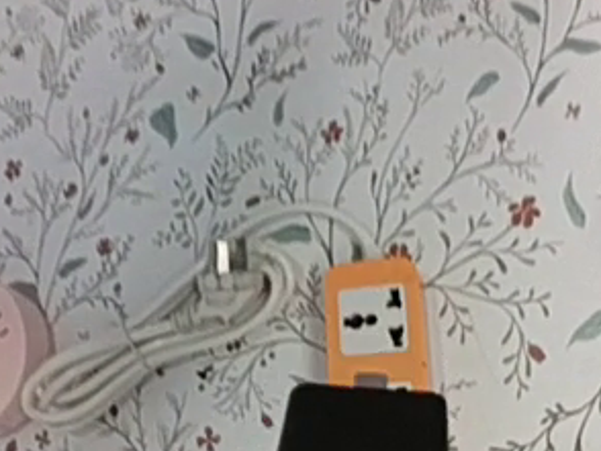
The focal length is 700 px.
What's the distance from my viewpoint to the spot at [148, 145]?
44.9 cm

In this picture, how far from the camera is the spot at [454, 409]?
34.3 cm

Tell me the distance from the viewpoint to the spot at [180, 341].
37.7 cm

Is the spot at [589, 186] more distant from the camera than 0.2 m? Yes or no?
yes

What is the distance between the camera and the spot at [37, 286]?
43.8 cm

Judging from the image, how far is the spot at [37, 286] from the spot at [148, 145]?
11.8 cm

